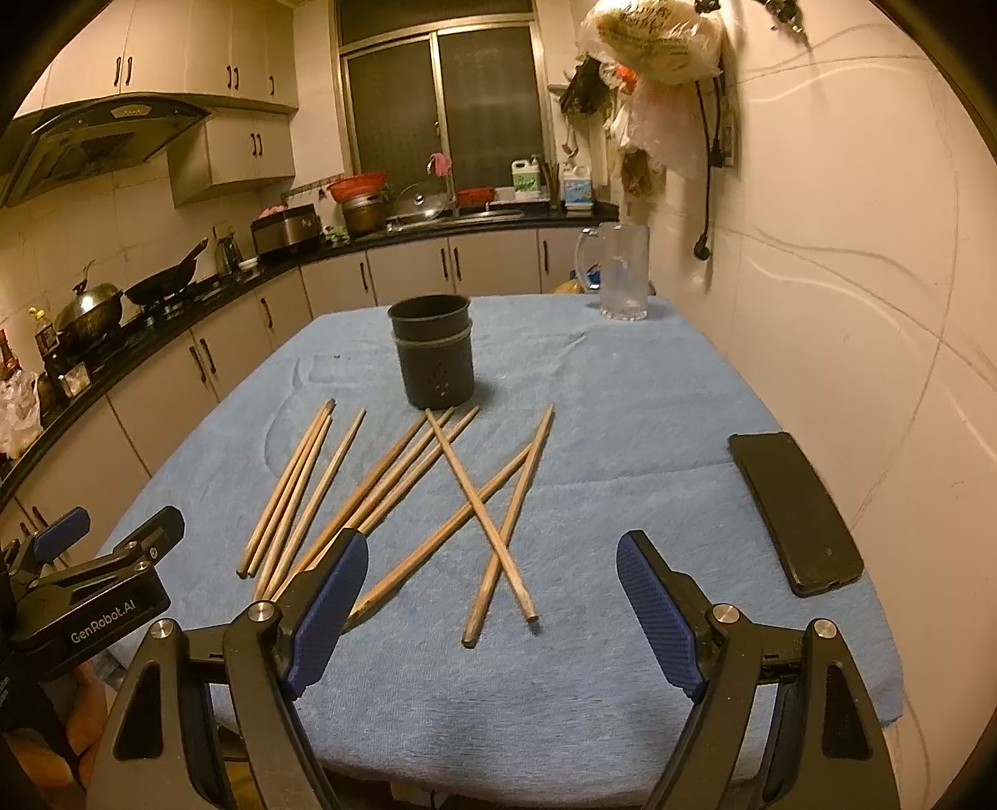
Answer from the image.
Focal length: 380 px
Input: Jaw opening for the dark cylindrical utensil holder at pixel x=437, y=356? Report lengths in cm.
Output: 7.5 centimetres
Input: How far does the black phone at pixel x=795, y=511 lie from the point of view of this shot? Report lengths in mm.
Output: 234 millimetres
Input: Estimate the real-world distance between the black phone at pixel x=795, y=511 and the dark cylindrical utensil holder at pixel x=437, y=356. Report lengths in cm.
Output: 35.0 centimetres
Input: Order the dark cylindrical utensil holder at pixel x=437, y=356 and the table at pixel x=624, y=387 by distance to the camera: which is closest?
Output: The dark cylindrical utensil holder
